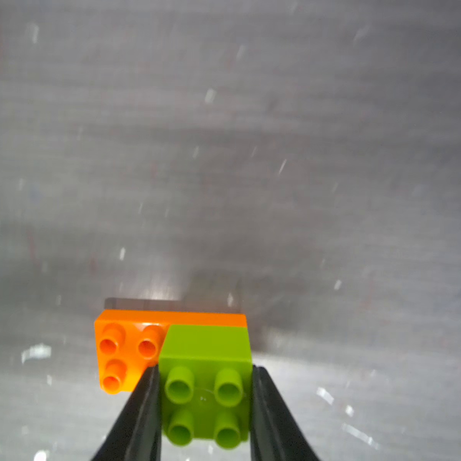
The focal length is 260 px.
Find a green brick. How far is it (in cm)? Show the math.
Position in the image: (204, 354)
Edge pixels: (161, 385), (251, 388)
Size in the image = sqrt((251 - 161)**2 + (388 - 385)**2) = 90 px
Actual size ~ 2.8 cm
Distance from the camera = focal length * actual size / size in the image = 260 * 2.8 / 90 = 8.1 cm
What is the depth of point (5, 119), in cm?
10.1
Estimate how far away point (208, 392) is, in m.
0.082
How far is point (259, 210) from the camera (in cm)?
10.1
